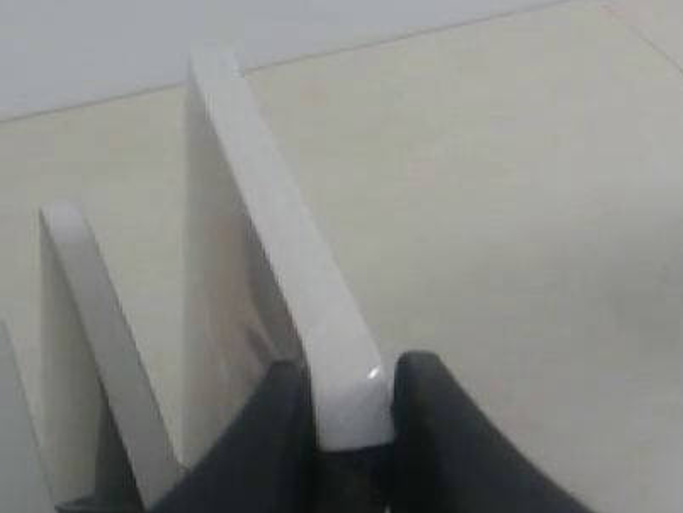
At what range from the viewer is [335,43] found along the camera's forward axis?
0.673 m

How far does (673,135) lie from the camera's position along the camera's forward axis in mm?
673

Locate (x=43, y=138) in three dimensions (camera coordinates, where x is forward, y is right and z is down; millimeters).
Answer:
(565, -200, -80)

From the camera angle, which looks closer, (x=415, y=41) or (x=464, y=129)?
(x=464, y=129)

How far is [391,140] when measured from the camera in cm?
61.7

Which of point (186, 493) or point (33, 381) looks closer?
point (186, 493)

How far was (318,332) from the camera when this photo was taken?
12.7 centimetres

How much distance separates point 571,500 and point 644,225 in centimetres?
55.5

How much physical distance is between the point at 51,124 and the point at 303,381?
0.517 meters

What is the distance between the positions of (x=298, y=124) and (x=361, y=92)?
68 mm

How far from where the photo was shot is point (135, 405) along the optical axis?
8.49 inches

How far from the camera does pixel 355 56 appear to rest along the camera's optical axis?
2.228 ft

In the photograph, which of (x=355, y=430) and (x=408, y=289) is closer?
(x=355, y=430)

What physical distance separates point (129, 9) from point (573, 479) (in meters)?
0.400

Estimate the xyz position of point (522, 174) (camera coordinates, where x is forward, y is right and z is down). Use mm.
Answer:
(614, 134, -61)

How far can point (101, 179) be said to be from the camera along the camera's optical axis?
1.796ft

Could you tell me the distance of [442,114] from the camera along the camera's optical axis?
645mm

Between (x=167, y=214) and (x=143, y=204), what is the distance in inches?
0.70

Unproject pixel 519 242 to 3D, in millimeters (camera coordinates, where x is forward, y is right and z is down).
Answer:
(565, 120, -10)

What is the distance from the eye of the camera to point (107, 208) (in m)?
0.532

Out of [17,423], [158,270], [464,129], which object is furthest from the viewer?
[464,129]

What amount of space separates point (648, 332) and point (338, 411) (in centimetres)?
45.6

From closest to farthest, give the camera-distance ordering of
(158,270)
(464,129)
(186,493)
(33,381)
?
(186,493) → (33,381) → (158,270) → (464,129)
